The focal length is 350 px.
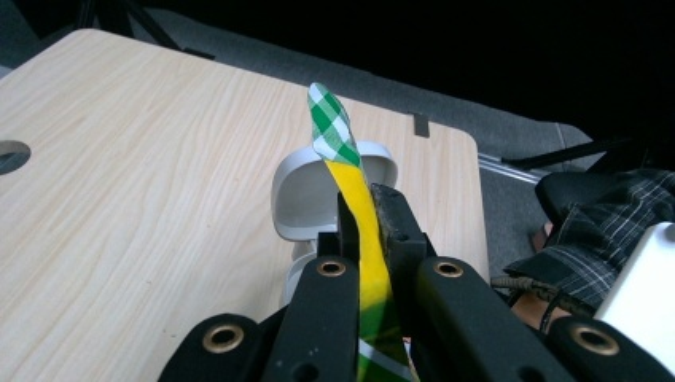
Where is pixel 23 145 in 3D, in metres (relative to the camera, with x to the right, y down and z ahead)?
(-0.330, -0.047, 0.361)

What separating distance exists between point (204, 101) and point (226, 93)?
0.033m

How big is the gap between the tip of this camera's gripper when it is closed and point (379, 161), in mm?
91

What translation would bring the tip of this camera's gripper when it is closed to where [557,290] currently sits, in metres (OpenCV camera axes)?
(0.147, 0.065, 0.131)

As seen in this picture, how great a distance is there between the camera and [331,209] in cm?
22.4

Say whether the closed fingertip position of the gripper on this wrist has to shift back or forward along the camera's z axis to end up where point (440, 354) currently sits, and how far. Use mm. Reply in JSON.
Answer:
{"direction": "back", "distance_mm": 49}

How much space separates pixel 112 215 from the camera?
32.7 cm

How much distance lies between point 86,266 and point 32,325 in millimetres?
53

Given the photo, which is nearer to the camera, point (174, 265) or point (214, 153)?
point (174, 265)

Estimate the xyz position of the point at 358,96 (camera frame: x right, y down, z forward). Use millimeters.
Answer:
(100, -407, 1500)

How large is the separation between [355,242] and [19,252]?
1.137 feet

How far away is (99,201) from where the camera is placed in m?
0.334

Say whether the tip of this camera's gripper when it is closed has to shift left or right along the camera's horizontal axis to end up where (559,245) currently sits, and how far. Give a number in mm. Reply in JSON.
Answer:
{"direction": "right", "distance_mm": 168}

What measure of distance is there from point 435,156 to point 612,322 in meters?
0.374

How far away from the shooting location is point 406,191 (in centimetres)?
41.5

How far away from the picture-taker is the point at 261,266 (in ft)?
1.061

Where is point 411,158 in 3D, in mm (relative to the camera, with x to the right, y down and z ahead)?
(99, -41, 452)

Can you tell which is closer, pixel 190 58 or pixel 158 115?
pixel 158 115

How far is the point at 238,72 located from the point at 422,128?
0.910 ft

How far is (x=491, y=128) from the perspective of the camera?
157.4 cm

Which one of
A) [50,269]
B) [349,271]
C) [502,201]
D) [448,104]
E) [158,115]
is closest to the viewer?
[349,271]

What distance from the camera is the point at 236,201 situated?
1.191 ft

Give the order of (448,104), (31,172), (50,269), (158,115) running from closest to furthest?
(50,269), (31,172), (158,115), (448,104)

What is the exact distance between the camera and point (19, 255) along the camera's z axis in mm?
290

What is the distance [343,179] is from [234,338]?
0.051m

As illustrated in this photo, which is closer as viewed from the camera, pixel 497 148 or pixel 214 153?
pixel 214 153

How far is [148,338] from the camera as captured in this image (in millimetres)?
270
